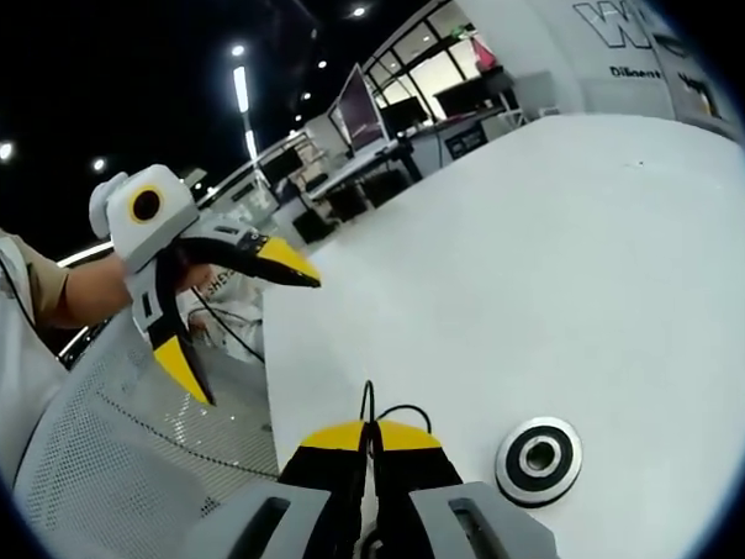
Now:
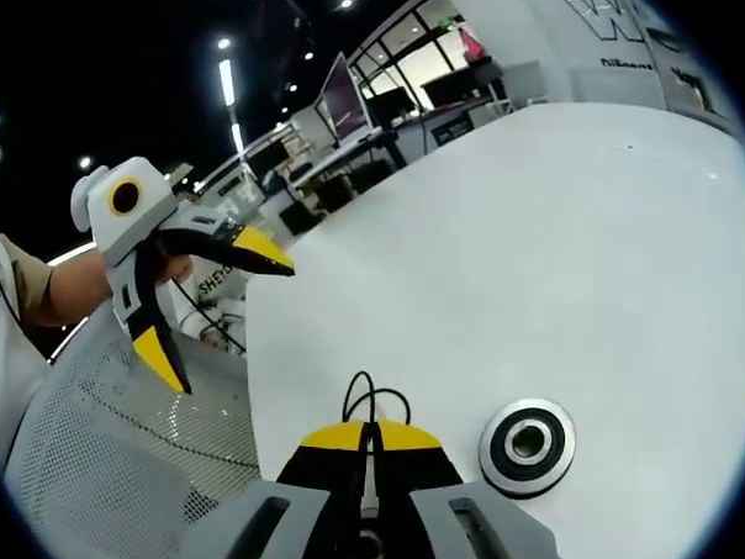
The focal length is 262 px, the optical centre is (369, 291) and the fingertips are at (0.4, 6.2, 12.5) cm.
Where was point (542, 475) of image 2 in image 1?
[551, 486]
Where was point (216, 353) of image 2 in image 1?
[237, 364]
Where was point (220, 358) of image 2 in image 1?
[241, 369]
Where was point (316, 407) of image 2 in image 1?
[335, 419]
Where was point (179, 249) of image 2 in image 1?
[201, 258]
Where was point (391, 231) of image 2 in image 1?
[409, 246]
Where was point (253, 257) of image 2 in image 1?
[278, 268]
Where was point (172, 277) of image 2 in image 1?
[191, 285]
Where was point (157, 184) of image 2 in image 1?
[178, 192]
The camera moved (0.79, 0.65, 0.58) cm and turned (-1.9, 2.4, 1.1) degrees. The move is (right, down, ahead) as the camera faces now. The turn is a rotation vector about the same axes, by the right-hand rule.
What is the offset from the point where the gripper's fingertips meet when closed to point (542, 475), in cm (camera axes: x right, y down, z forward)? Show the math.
Match in image 1: (551, 486)
Lens distortion: too large to triangulate
Depth by eye ≈ 6.2 cm
Right of the camera ≈ 6.4 cm
Down from the camera ≈ 6.8 cm
From the fingertips = (right, down, depth) − fingertips = (6.4, 6.8, 6.2) − (0.4, 6.2, 12.5) = (6.0, 0.6, -6.3) cm
Between the fingers? no
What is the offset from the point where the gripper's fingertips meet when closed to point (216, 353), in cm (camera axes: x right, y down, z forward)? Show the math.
Match in image 1: (237, 364)
Lens distortion: noticeable, but triangulation still works here
With the camera's turn undone = (237, 364) rotated by (1.9, -2.4, -1.1) degrees = (226, 359)
Shift in x = 226 − 216 = 10 px
Pixels from centre = 226 − 369 = -143 px
Depth = (focal length × move right − pixels from centre × move ahead) / shift = (262 × 0.79 − (-143) × 0.58) / 10 = (206.98 − (-82.94)) / 10 = 289.92 / 10 = 29.0 cm
Right of the camera ≈ -19.8 cm
Down from the camera ≈ 8.0 cm
From the fingertips = (right, down, depth) − fingertips = (-19.8, 8.0, 29.0) − (0.4, 6.2, 12.5) = (-20.2, 1.8, 16.5) cm
Between the fingers? no
